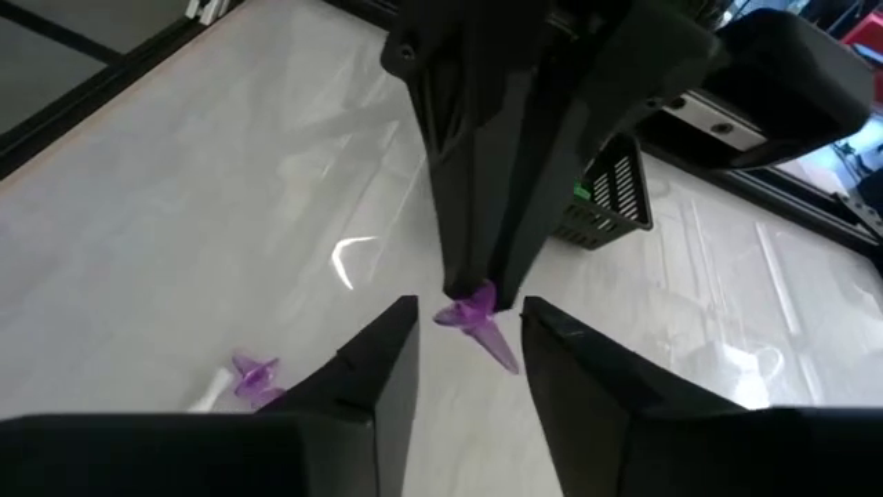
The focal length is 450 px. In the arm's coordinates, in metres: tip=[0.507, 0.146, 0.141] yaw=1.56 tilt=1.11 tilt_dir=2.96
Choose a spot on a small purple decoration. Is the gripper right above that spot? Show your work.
Small purple decoration: at (467, 315)
Going straight down, the gripper lands at: (483, 323)
Offset right in the picture: about -0.007 m
Offset up in the picture: about -0.003 m
Picture right, in the arm's axes = (cos(yaw), sin(yaw)) = (cos(1.56), sin(1.56)) = (0.011, 1.000)
Picture up, in the arm's axes = (-sin(yaw), cos(yaw)) = (-1.000, 0.011)
Move = offset right * picture right + offset up * picture up = -0.007 * (0.011, 1.000) + (-0.003) * (-1.000, 0.011) = (0.003, -0.007) m
Goal = tip + move = (0.507, 0.146) + (0.003, -0.007) = (0.510, 0.139) m
Distance to move = sqrt(0.003^2 + (-0.007)^2) = 0.008 m
Lined up (within 0.02 m)? 0.008 < 0.02, so yes
